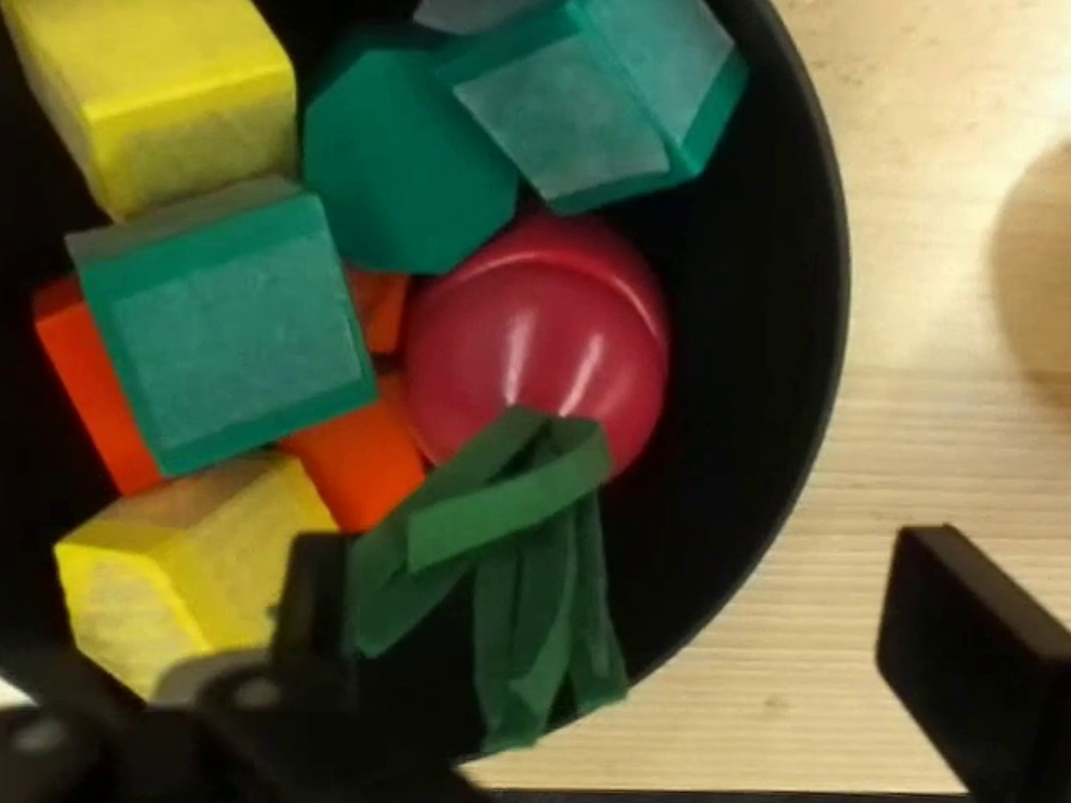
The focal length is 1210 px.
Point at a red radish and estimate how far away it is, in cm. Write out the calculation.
Pixel: (541, 342)
Edge pixels: (404, 332), (669, 346)
Apparent size = sqrt((669 - 404)^2 + (346 - 332)^2) = 265 px
Actual size ≈ 4.9 cm
Depth = focal length * actual size / apparent size = 1210 * 4.9 / 265 = 22.4 cm
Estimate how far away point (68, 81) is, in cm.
18.8
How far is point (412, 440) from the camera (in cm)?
23.4
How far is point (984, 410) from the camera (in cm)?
28.1
